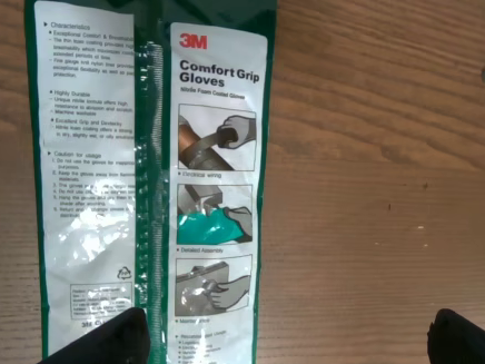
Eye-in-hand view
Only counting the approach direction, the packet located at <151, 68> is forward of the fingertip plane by 14.8 cm.
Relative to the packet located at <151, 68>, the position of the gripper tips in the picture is lower.
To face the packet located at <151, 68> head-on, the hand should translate 7.7 cm left and 4.9 cm up.
